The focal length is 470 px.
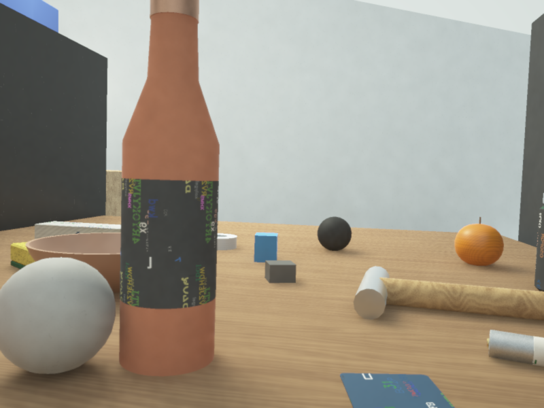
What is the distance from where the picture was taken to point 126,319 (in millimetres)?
283

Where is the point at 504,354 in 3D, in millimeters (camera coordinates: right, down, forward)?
(155, 100, 314)

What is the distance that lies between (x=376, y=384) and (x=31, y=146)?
91.7 centimetres

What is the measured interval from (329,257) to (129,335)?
1.533ft

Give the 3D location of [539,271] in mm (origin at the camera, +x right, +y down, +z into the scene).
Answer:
(293, 74, 517)

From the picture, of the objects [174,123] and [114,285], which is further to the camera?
[114,285]

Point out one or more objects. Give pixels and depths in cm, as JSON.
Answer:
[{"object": "bottle", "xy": [169, 207], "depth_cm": 27.1}, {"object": "ball", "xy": [334, 233], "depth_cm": 75.2}, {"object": "hammer", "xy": [443, 297], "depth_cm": 42.6}, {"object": "block", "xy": [265, 247], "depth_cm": 65.2}]

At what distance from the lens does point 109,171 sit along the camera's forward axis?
5.576 feet

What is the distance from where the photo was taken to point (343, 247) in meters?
0.765

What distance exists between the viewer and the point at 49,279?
0.257 meters

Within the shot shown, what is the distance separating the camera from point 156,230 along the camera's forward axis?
27.1cm

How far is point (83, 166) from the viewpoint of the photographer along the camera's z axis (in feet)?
3.819

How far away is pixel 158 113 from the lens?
27.3cm

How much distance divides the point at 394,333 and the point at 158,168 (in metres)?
0.224

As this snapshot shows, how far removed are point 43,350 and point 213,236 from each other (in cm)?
11.1

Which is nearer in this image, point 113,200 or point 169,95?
point 169,95

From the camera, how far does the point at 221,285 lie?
1.665 feet

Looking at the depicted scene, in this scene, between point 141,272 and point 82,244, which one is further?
point 82,244
